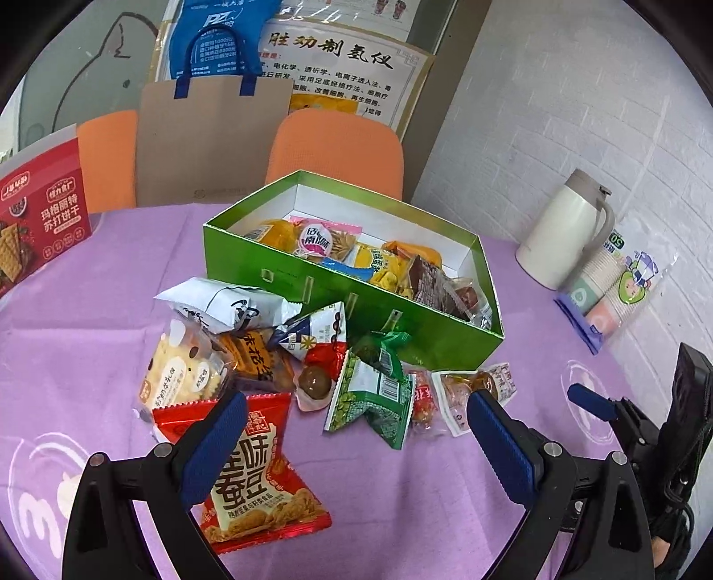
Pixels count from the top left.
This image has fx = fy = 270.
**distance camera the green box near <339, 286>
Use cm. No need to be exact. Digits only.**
21

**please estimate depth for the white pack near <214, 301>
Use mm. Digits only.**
157

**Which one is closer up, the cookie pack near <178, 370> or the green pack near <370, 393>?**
cookie pack

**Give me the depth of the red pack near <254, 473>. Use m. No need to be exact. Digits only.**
0.12

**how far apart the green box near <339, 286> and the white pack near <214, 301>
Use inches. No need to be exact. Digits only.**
4

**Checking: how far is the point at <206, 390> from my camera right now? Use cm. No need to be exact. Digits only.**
14

